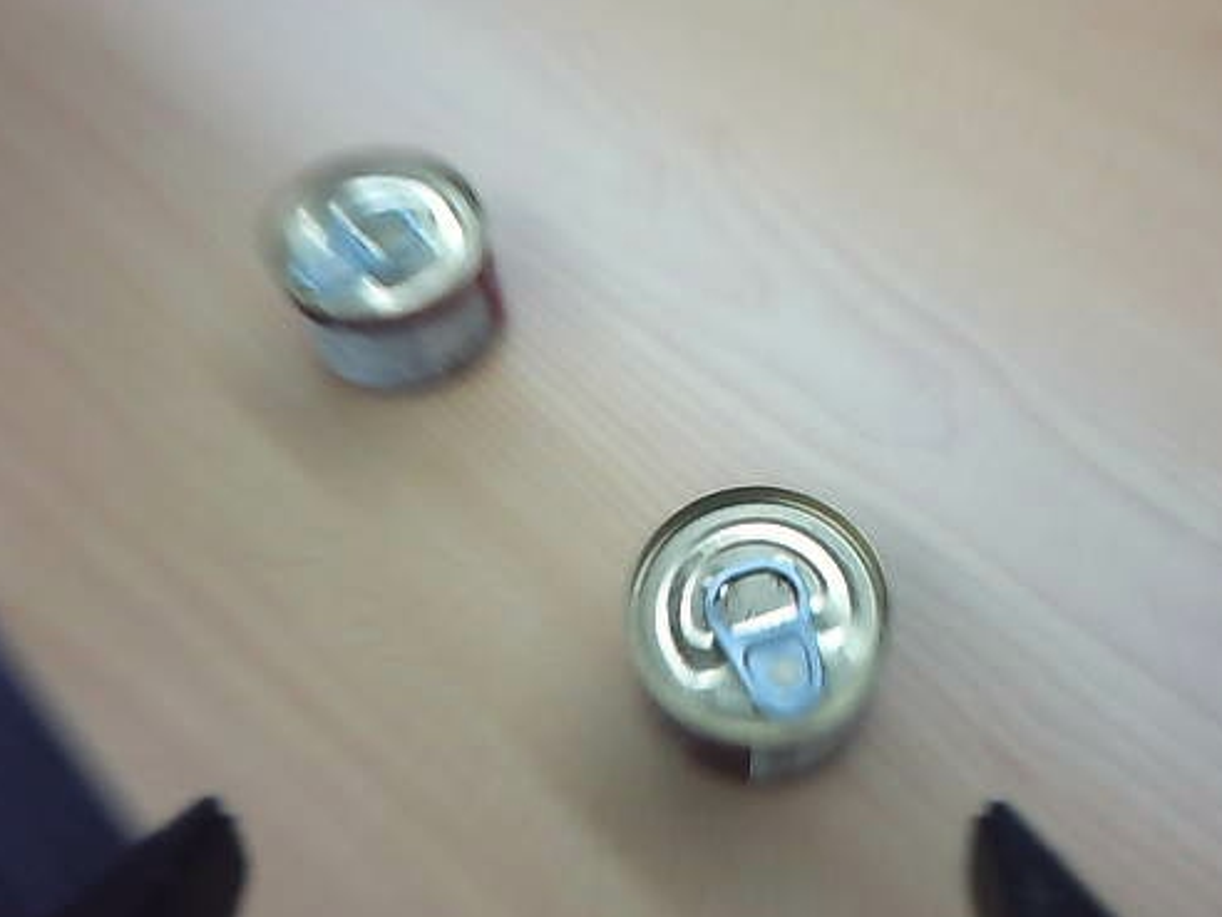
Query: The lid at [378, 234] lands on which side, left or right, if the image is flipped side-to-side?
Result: right
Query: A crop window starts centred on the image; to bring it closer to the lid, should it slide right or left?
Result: left
